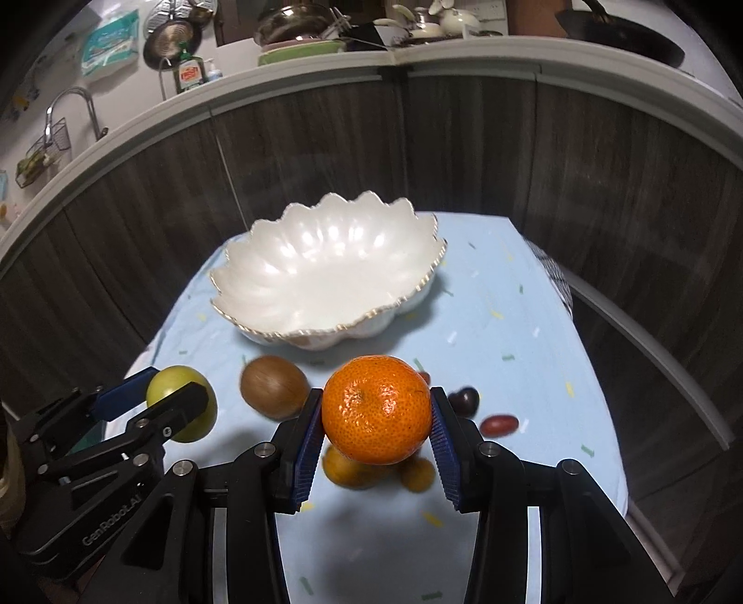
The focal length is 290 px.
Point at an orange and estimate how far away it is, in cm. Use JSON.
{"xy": [375, 399], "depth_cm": 9.5}
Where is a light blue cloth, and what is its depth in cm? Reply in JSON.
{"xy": [493, 328], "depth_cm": 28.8}
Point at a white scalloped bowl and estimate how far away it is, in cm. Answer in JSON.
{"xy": [326, 273], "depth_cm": 38.4}
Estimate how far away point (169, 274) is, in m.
0.541
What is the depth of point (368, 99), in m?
0.524
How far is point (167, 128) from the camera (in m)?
0.353
